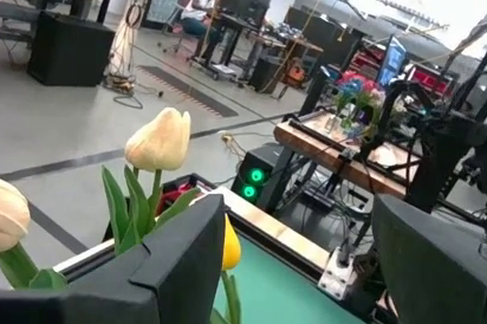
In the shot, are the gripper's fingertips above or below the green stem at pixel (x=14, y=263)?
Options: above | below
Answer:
above
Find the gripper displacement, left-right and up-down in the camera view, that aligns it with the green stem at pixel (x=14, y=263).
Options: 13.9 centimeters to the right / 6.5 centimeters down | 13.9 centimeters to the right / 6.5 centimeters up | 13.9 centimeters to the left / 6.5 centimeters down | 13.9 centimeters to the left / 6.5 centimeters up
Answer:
13.9 centimeters to the left / 6.5 centimeters down
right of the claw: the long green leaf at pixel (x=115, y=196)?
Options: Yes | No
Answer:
No
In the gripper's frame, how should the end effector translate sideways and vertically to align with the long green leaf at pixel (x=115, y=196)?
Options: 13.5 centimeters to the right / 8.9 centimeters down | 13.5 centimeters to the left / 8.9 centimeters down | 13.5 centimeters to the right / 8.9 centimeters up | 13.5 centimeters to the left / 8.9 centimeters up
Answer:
13.5 centimeters to the left / 8.9 centimeters down
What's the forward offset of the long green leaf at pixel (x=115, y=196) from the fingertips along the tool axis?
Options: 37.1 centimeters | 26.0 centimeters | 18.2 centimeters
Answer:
18.2 centimeters
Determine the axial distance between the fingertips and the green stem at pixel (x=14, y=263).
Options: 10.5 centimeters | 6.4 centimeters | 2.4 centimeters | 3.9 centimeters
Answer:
6.4 centimeters
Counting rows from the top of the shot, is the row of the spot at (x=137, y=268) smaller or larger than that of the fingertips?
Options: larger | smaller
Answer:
larger
